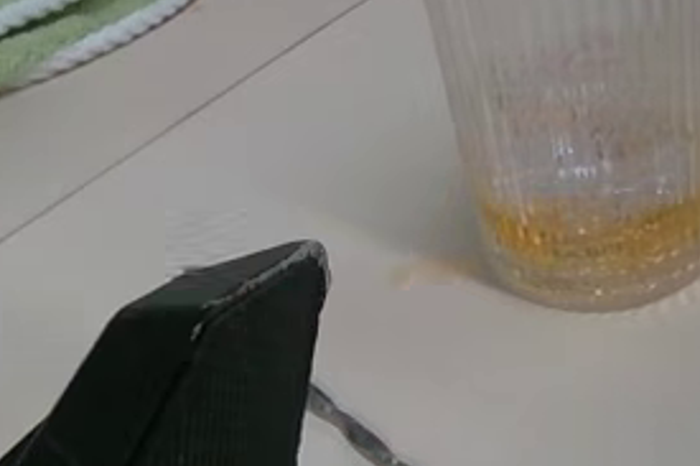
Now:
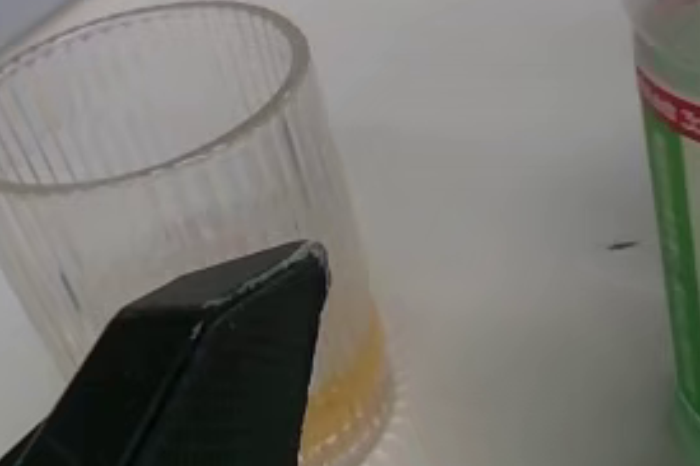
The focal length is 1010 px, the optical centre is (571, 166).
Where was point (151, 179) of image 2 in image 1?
out of view
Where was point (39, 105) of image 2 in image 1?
out of view
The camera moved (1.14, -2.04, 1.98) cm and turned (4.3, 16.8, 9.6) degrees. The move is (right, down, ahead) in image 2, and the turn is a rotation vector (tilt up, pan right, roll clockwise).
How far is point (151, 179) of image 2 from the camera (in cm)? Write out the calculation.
Same point in image 1: out of view, so can't triangulate
Estimated depth ≈ 16.8 cm
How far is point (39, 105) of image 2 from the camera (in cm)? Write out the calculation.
Same point in image 1: out of view, so can't triangulate
Estimated depth ≈ 20.3 cm
